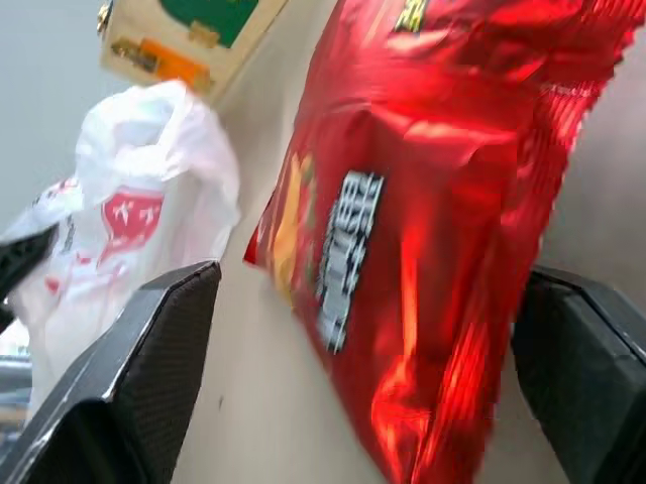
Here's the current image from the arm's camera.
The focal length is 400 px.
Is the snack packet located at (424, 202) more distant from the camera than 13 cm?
No.
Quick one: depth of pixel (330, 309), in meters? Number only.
0.106
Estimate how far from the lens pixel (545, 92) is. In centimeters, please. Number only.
6.8
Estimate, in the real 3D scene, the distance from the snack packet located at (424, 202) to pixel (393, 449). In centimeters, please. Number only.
4.9
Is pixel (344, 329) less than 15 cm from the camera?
Yes.
